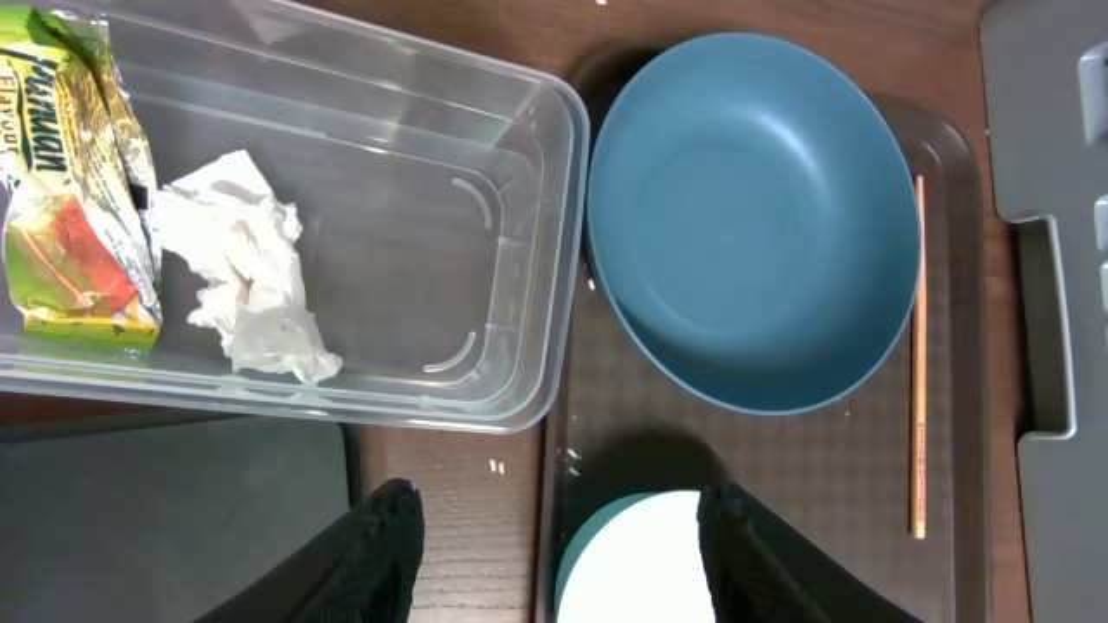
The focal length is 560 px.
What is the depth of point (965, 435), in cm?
37.3
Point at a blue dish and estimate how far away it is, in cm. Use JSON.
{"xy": [752, 217], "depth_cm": 34.3}
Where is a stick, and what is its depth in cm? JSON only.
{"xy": [920, 346], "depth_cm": 37.2}
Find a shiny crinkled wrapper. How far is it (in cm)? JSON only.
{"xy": [59, 191], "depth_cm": 20.0}
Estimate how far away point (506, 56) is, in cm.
31.4
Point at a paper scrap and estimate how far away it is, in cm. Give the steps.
Pixel: (243, 260)
Endpoints: (205, 167), (282, 373)
Size in the image = √((282 - 205)² + (373 - 167)²) = 220 px
Physical size ≈ 9.4 cm
Distance = focal length × physical size / size in the image = 560 × 9.4 / 220 = 23.9 cm
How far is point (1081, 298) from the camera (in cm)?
36.7
